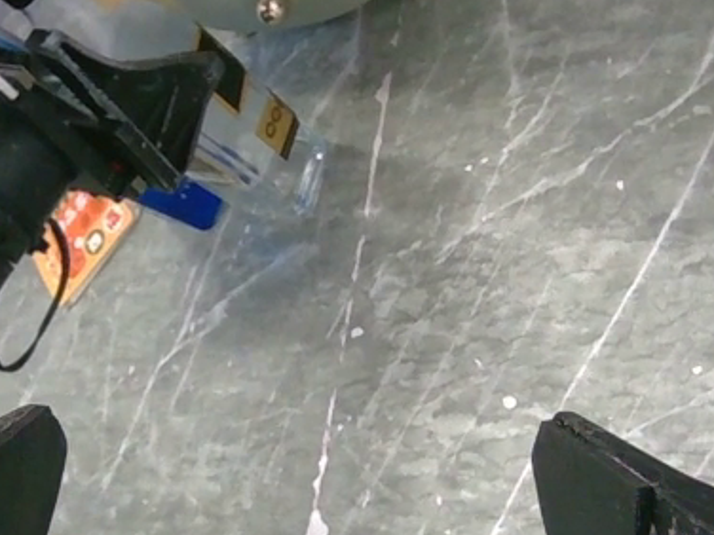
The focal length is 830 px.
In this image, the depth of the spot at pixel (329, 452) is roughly 19.9 inches.
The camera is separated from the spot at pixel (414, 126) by 21.1 inches.
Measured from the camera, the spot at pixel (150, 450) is 23.1 inches away.
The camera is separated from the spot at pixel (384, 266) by 20.5 inches.
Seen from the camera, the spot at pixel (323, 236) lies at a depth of 21.8 inches.
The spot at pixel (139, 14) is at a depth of 16.9 inches.
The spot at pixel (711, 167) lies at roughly 16.8 inches from the camera.
